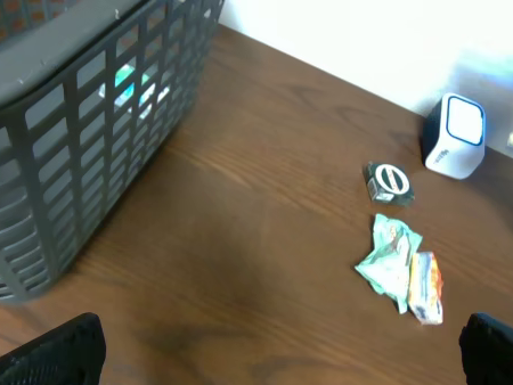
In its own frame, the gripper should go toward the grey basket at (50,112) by 4.5 inches to the left and 1.3 inches up.
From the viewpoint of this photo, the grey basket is 7.3 inches away.
